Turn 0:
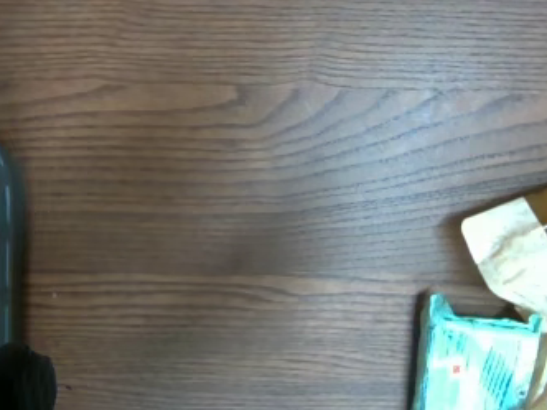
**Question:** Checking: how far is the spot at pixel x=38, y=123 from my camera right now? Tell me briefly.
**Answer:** Around 0.348 m.

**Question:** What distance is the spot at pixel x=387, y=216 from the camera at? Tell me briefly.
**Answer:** I'd estimate 0.347 m.

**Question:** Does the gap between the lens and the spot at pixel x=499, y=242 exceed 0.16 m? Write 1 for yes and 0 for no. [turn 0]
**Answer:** 1

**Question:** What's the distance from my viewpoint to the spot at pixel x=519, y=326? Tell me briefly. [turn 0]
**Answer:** Roughly 0.317 m.

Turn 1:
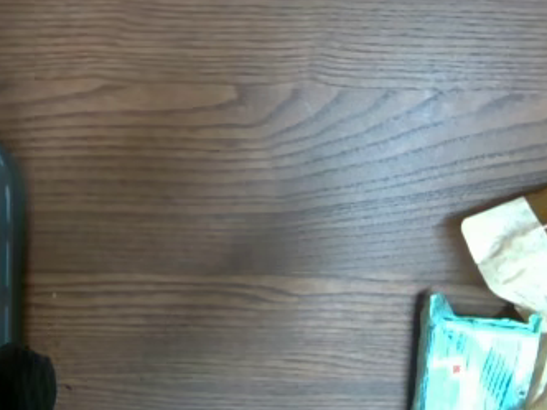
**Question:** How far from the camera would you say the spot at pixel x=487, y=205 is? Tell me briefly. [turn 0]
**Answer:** Roughly 0.345 m from the viewpoint.

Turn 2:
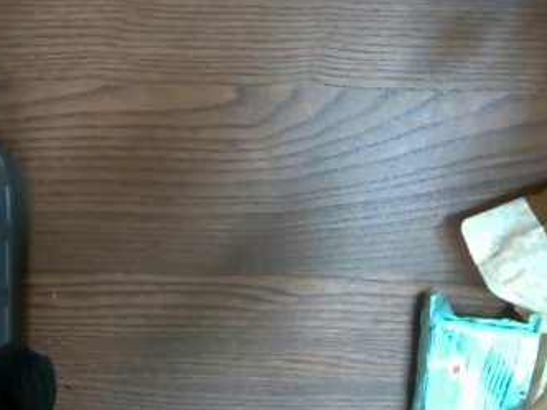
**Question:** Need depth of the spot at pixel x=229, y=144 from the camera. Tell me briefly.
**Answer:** It's about 0.346 m away.

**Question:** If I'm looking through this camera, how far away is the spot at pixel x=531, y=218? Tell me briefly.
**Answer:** The spot at pixel x=531, y=218 sits about 0.309 m away.

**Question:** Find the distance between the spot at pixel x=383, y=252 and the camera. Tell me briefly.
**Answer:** It's about 0.348 m away.

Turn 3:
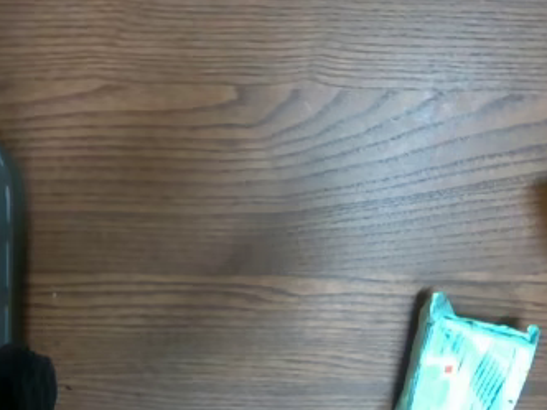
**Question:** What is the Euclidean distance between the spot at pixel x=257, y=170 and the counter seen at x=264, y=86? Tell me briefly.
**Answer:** Straight line: 0.054 m.

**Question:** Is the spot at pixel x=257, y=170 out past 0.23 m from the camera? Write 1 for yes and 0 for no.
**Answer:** 1

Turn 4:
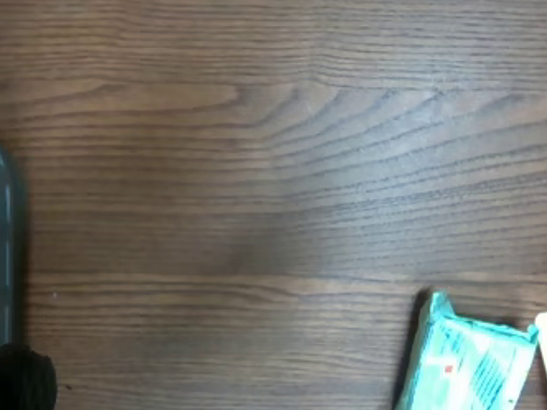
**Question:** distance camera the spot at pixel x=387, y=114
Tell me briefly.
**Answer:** Roughly 0.343 m.

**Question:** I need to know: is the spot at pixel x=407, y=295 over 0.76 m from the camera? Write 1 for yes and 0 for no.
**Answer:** 0

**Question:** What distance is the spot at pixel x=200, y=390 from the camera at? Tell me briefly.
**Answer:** 0.357 m or so.

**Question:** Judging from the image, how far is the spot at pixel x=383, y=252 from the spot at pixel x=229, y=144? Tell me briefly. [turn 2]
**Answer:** 0.122 m

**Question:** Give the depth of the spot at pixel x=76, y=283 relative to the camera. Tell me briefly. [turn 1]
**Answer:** 0.353 m from the camera.

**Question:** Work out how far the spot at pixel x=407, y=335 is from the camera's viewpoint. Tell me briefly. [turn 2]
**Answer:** I'd estimate 0.351 m.

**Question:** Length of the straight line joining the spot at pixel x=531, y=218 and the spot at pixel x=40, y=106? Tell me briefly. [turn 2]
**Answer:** Roughly 0.312 m in a straight line.

